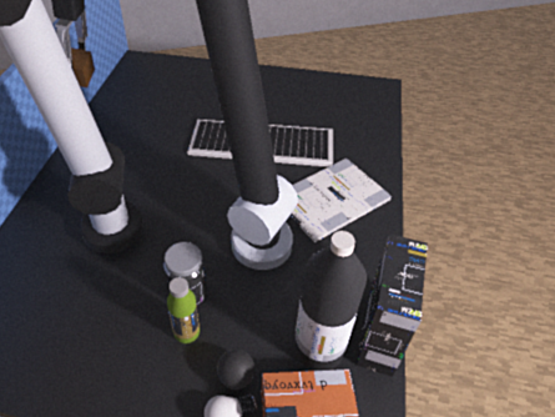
Seen from the camera, the book at pixel (334, 199) lies at a depth of 113.6 cm.
Between the keyboard at pixel (283, 139) and the bulb at pixel (227, 411), the nearer to the camera turns out to be the bulb.
The range from the camera to the box at pixel (393, 305) is 75.5 cm.
Between the spot at pixel (423, 358) and the spot at pixel (106, 217), the greater distance from the camera belongs to the spot at pixel (423, 358).
The estimated depth of the spot at pixel (386, 353) from the camera is 83.6 cm.
